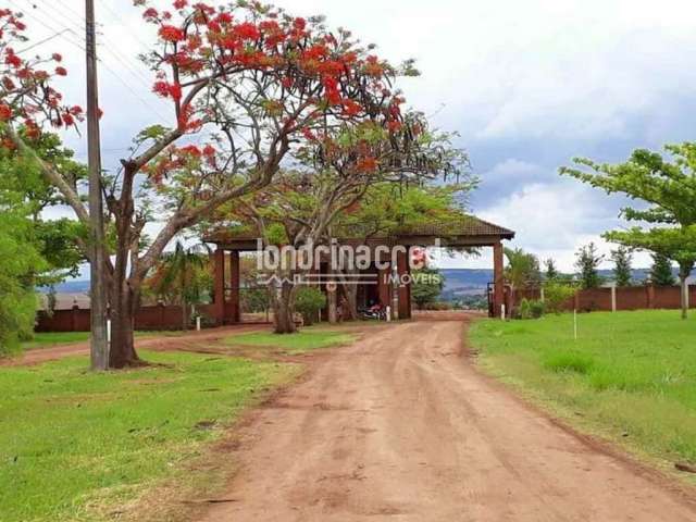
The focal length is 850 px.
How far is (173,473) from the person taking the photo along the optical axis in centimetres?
779

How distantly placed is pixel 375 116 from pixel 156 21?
5.43 m

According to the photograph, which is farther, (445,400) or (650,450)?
(445,400)

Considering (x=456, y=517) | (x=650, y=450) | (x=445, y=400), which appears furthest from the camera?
(x=445, y=400)

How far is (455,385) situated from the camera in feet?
48.2

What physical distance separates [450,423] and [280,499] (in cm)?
416

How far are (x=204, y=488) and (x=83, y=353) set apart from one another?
19650 millimetres

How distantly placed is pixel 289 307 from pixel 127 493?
85.5 feet

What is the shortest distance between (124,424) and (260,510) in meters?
4.89

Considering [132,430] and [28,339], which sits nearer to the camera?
[132,430]

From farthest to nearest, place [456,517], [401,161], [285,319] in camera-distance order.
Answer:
[285,319]
[401,161]
[456,517]

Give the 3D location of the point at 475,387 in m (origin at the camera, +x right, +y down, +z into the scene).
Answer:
(2.16, 2.14, 14.36)

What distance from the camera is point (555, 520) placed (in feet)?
19.5

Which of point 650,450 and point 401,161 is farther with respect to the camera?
point 401,161

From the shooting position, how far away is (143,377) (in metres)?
17.8

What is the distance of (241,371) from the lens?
18328mm

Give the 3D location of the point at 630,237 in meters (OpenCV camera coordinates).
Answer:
(8.21, -0.68, 24.72)

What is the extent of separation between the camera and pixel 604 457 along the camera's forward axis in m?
8.27

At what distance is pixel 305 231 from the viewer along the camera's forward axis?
3406 centimetres

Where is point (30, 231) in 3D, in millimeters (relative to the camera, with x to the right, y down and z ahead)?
(-4606, -435, 12352)

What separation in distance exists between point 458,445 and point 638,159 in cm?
1738

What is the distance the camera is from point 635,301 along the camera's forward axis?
156 ft

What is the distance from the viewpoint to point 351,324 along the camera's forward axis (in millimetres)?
40438
